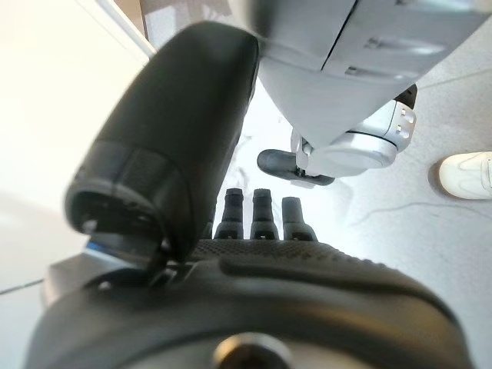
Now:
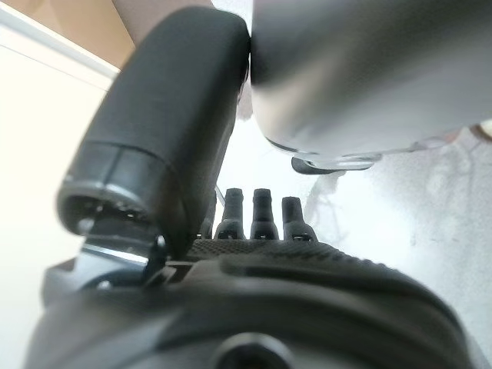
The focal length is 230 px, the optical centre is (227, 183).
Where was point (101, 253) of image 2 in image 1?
moved
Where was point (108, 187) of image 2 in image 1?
moved
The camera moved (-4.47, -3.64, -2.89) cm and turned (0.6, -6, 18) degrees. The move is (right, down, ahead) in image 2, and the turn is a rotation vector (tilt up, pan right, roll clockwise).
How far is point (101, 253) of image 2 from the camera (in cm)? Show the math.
In image 1: it moved, so can't triangulate
Depth by eye ~ 5.0 cm
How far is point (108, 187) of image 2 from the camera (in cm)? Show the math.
In image 1: it moved, so can't triangulate
Depth by eye ~ 4.2 cm
